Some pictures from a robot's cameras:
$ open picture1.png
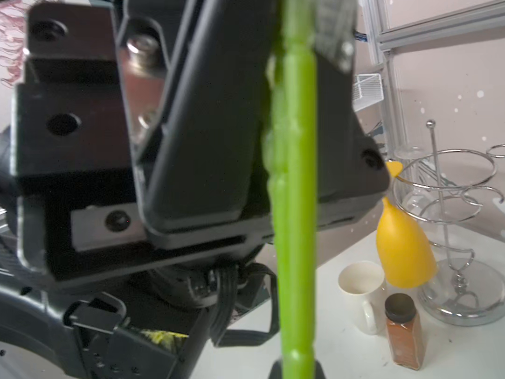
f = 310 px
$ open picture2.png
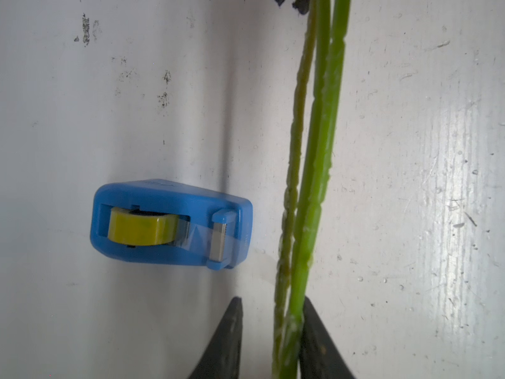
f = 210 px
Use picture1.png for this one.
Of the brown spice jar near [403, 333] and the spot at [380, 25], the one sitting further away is the spot at [380, 25].
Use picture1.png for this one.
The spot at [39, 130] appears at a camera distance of 8.5 centimeters.
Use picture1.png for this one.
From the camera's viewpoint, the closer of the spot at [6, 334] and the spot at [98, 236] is the spot at [98, 236].
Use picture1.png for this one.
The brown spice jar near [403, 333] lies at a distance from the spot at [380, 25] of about 62.8 centimeters.
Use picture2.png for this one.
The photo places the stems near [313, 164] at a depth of 7.4 centimeters.
